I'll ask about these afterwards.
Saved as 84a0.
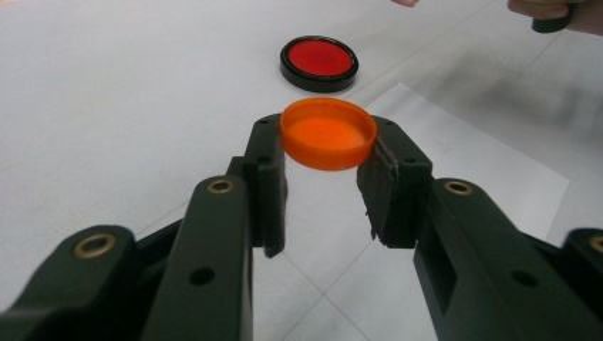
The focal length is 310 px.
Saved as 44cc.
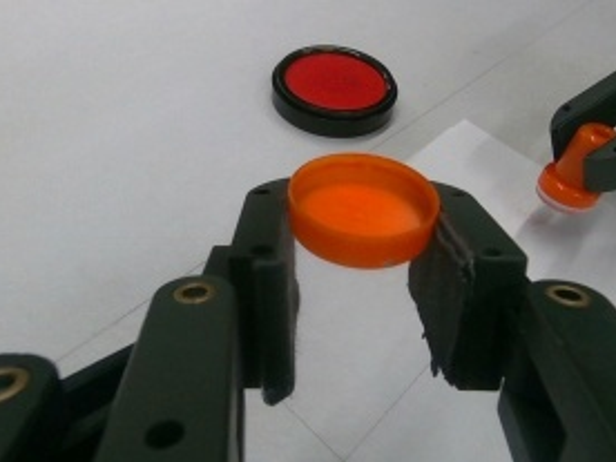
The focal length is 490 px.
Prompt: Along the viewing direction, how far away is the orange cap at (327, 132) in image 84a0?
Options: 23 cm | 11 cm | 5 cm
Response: 11 cm

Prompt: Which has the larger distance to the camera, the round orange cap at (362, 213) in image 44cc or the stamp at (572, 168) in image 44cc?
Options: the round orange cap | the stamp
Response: the stamp

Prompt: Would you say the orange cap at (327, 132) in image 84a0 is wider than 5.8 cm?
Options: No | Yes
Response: No

